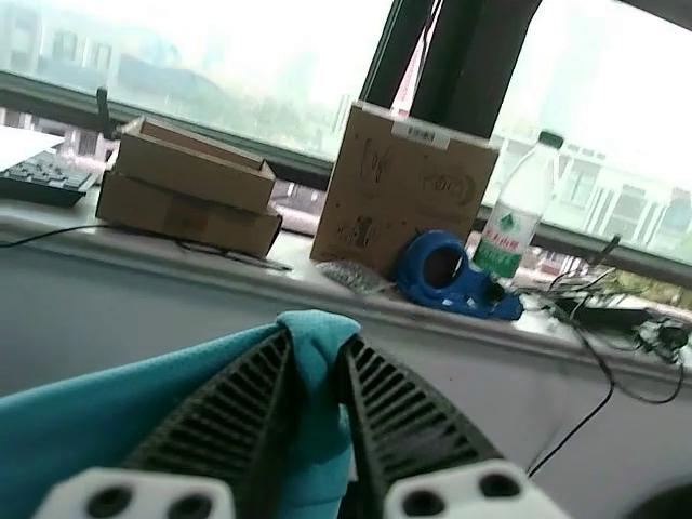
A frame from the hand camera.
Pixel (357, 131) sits 0.575 metres from the camera.
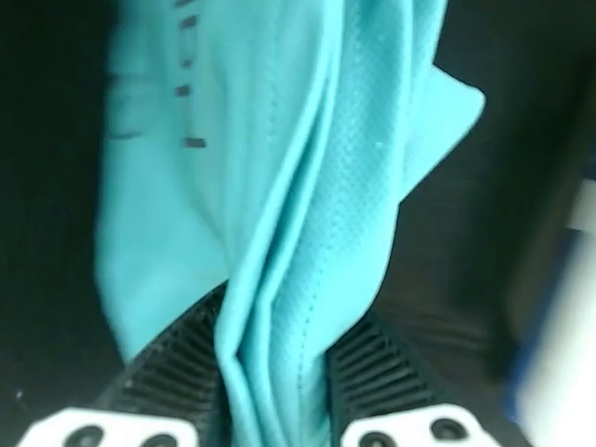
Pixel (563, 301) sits 0.182 metres from the camera.
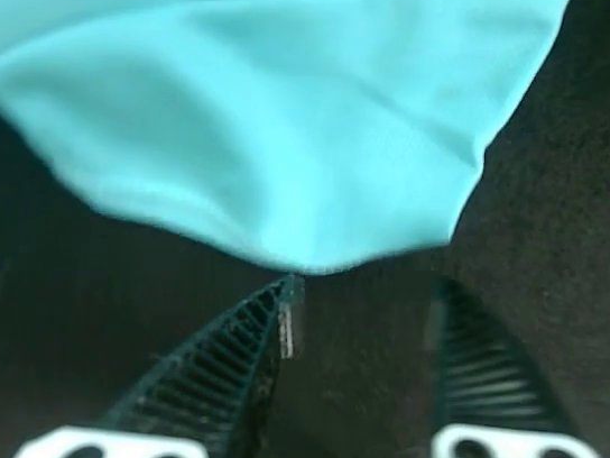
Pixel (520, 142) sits 0.145 metres from the camera.
